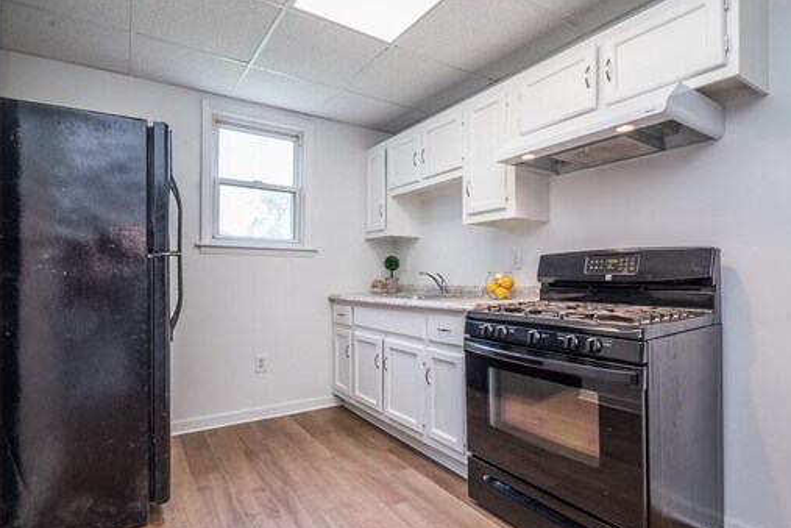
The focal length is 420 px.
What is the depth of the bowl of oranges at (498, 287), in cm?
255.3
